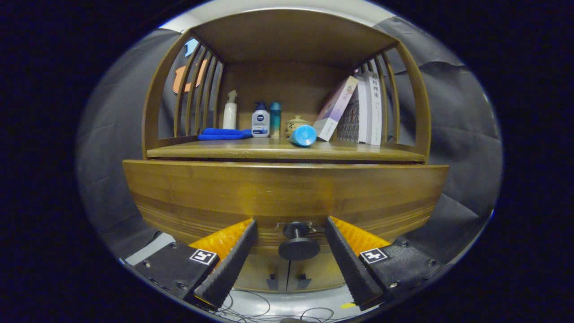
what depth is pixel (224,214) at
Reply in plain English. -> It's roughly 14.1 centimetres from the lens.
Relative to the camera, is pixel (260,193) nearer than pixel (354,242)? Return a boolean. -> false
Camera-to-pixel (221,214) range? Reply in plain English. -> Depth: 14.1 centimetres.
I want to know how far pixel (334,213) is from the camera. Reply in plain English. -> About 14.9 centimetres.
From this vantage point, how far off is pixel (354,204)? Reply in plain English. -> 14.8 centimetres or so.
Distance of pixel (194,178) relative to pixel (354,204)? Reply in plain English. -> Roughly 17.6 centimetres.
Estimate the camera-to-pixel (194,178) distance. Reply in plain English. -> Close to 13.0 centimetres.
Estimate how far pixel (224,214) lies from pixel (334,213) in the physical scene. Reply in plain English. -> The distance is about 12.0 centimetres.
